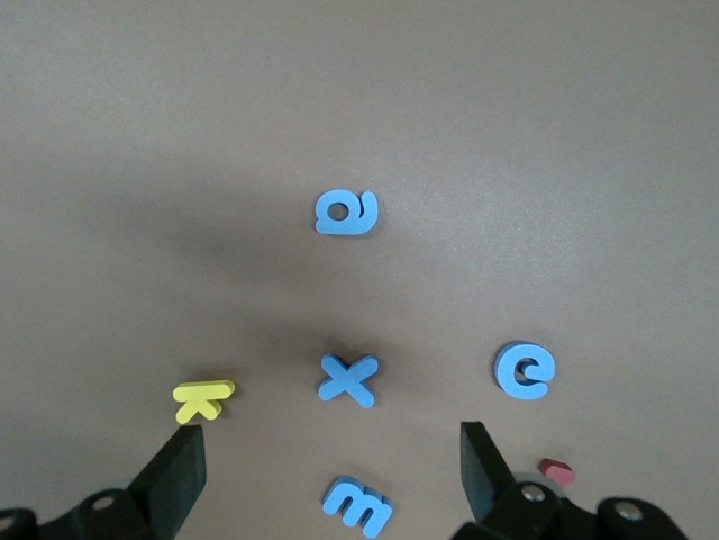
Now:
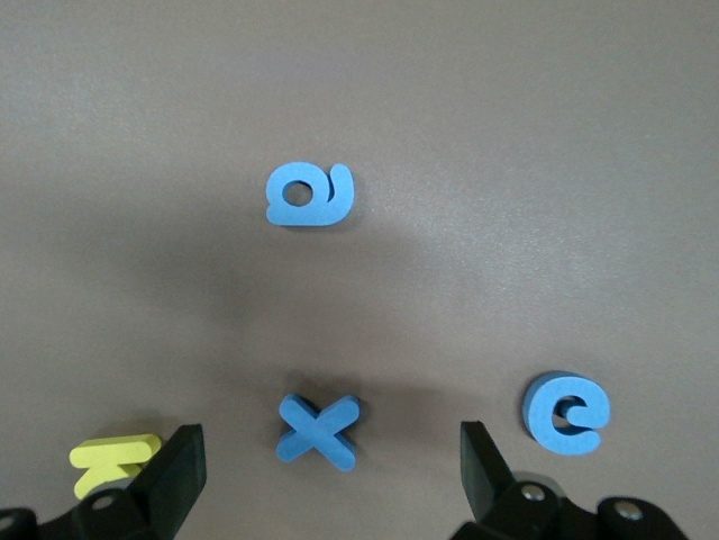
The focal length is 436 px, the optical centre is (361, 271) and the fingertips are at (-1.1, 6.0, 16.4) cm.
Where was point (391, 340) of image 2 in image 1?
[401, 316]
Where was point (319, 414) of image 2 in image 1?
[349, 367]
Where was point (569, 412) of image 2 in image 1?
[526, 369]
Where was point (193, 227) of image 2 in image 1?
[261, 233]
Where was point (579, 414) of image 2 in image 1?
[533, 371]
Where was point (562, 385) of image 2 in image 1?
[522, 350]
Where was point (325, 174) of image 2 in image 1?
[357, 198]
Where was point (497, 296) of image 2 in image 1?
[478, 286]
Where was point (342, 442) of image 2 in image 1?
[365, 387]
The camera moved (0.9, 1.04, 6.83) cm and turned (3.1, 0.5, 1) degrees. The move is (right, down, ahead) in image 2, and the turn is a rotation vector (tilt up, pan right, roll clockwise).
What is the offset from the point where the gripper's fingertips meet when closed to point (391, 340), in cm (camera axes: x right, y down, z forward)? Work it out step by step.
Match in image 1: (401, 316)
Lens distortion: small
With the camera's turn undone = (401, 316) rotated by (-3.1, -0.5, -1) degrees = (398, 339)
Disparity in x = 398 - 391 = 7 px, too small to triangulate
Depth ≈ 17.5 cm
Right of the camera = (x - centre x) · depth / focal length = (391 - 361) · 17.5 / 436 = 1.2 cm
Down from the camera = (y - centre y) · depth / focal length = (340 - 271) · 17.5 / 436 = 2.8 cm
From the fingertips = (right, down, depth) - fingertips = (1.2, 2.8, 17.5) - (-1.1, 6.0, 16.4) = (2.3, -3.2, 1.1) cm
Between the fingers? no
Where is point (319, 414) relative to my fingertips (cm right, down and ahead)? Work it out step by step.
Match in image 1: (349, 367)
Lens distortion: small
With the camera's turn undone = (349, 367) rotated by (-3.1, -0.5, -1) degrees = (347, 392)
Disparity in x = 347 - 319 = 28 px
Pixels from centre = 347 - 361 = -14 px
Depth = (focal length · move right - pixels from centre · move ahead) / disparity = (436 · 0.9 - (-14) · 6.83) / 28 = (392.4 - (-95.62)) / 28 = 488.02 / 28 = 17.4 cm
Right of the camera = (x - centre x) · depth / focal length = (319 - 361) · 17.4 / 436 = -1.7 cm
Down from the camera = (y - centre y) · depth / focal length = (414 - 271) · 17.4 / 436 = 5.7 cm
From the fingertips = (right, down, depth) - fingertips = (-1.7, 5.7, 17.4) - (-1.1, 6.0, 16.4) = (-0.6, -0.3, 1.0) cm
Between the fingers? maybe
